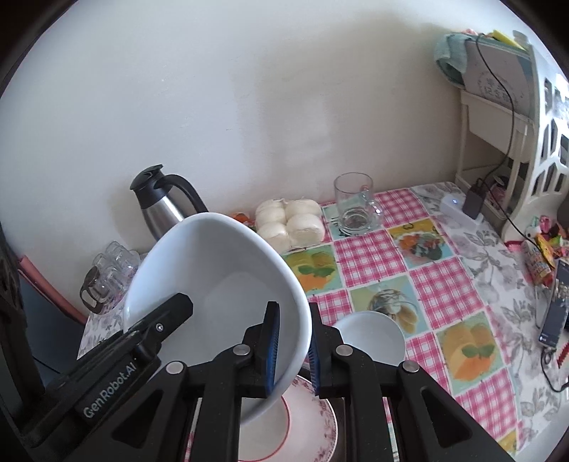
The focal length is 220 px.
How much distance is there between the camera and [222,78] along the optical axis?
34.4 centimetres

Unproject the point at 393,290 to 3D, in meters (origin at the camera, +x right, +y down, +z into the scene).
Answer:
(0.186, 0.071, 0.352)

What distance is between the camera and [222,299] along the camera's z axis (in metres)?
0.151

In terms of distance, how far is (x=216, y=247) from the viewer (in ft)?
0.431

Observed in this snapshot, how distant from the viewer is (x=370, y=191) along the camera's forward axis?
1.262 feet

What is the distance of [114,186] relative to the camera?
48.0 centimetres

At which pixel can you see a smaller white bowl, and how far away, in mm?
[370, 334], 290 mm

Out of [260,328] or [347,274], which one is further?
[347,274]

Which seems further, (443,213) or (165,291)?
(443,213)

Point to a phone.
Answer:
(554, 309)

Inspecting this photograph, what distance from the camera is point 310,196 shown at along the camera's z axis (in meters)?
0.583

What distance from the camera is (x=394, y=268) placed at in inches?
14.89

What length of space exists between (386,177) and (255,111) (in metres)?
0.385

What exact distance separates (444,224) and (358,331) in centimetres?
33.1

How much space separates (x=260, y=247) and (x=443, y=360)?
339 millimetres

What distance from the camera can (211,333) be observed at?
14.6 centimetres

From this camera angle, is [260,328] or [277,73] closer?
[260,328]

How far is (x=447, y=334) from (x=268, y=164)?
0.524 meters

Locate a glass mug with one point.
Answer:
[355, 210]

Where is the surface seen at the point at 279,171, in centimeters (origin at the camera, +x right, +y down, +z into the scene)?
(-2.3, -19.9, 52.5)

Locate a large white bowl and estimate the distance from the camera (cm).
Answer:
(221, 277), 15.0 cm
